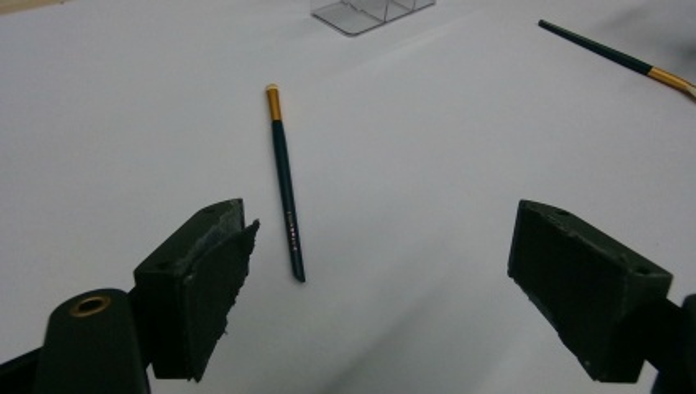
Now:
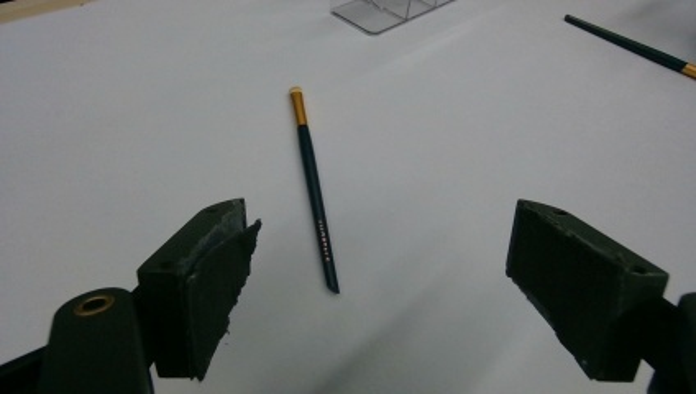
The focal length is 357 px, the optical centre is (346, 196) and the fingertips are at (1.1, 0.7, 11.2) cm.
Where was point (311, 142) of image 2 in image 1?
[284, 137]
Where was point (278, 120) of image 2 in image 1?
[253, 117]
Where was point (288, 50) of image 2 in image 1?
[266, 49]
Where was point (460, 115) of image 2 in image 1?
[436, 114]
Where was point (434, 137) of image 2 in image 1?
[409, 135]
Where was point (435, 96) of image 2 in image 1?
[411, 95]
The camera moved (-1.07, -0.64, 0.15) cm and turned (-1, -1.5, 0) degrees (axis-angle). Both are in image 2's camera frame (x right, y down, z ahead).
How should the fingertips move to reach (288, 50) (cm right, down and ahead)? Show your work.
In image 1: (266, 49)
Lens distortion: small
Without the rotation = (266, 49) rotated by (1, 1.5, 0) degrees = (275, 42)
Shift in x = 275 - 288 = -13 px
Pixels from centre = 275 - 346 = -71 px
Depth = (focal length * move right - pixels from centre * move ahead) / shift = (357 * (-1.07) - (-71) * 0.15) / (-13) = (-381.99 - (-10.65)) / (-13) = -371.34 / (-13) = 28.6 cm
Right of the camera: about -4.7 cm
Down from the camera: about -11.8 cm
From the fingertips = (right, down, depth) - fingertips = (-4.7, -11.8, 28.6) - (1.1, 0.7, 11.2) = (-5.8, -12.5, 17.4) cm
Between the fingers? no
